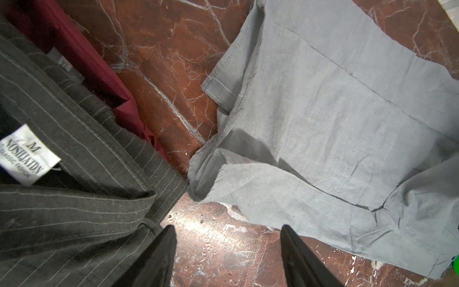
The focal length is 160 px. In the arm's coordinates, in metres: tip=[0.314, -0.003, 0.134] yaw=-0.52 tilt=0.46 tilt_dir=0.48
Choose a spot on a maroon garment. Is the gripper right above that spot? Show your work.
Maroon garment: pixel (81, 62)
Where the gripper would land: (207, 188)
Error right in the image ≈ -0.106 m
Error up in the image ≈ 0.111 m
Image right, in the arm's axes = (cos(yaw), sin(yaw)) = (cos(-0.52), sin(-0.52)) = (0.868, -0.497)
Image up, in the arm's axes = (-sin(yaw), cos(yaw)) = (0.497, 0.868)
Move = error right × image right + error up × image up = -0.106 × (0.868, -0.497) + 0.111 × (0.497, 0.868) = (-0.037, 0.149) m
New position = tip + move = (0.314, -0.003) + (-0.037, 0.149) = (0.277, 0.146) m
Length of the move = √((-0.037)² + 0.149²) = 0.154 m
Lined up (within 0.02 m)? 0.154 ≥ 0.02, so no
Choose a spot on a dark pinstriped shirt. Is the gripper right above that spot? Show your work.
Dark pinstriped shirt: pixel (62, 199)
Where the gripper would land: (207, 188)
Error right in the image ≈ -0.106 m
Error up in the image ≈ 0.013 m, ignoring height (the point only appears below the landing spot because of the viewpoint)
Image right, in the arm's axes = (cos(yaw), sin(yaw)) = (cos(-0.52), sin(-0.52)) = (0.868, -0.497)
Image up, in the arm's axes = (-sin(yaw), cos(yaw)) = (0.497, 0.868)
Move = error right × image right + error up × image up = -0.106 × (0.868, -0.497) + 0.013 × (0.497, 0.868) = (-0.086, 0.064) m
New position = tip + move = (0.314, -0.003) + (-0.086, 0.064) = (0.228, 0.061) m
Length of the move = √((-0.086)² + 0.064²) = 0.107 m
Lined up (within 0.02 m)? 0.107 ≥ 0.02, so no
